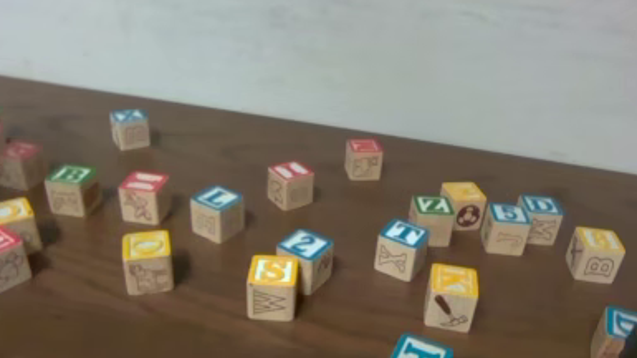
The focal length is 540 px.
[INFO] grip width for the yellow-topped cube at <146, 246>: 3 cm
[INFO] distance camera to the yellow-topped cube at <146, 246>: 35 cm
